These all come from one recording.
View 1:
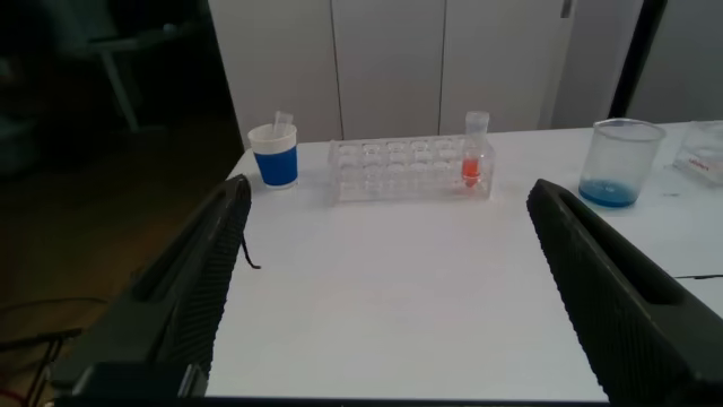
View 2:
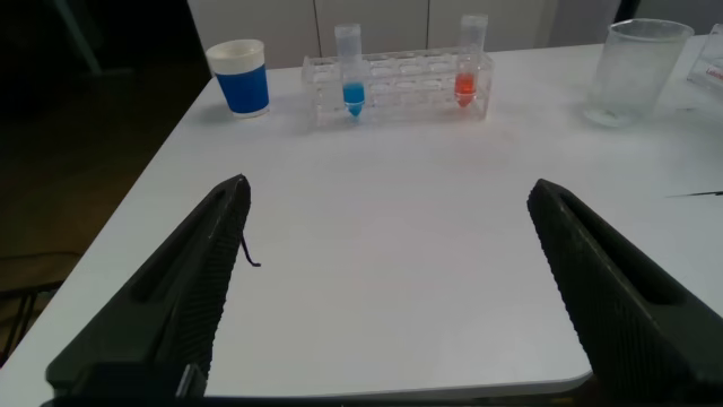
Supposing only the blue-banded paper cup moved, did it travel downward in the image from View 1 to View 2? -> no
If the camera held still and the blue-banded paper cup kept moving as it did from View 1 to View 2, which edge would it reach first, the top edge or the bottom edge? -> the top edge
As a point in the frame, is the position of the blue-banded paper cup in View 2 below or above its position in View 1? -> above
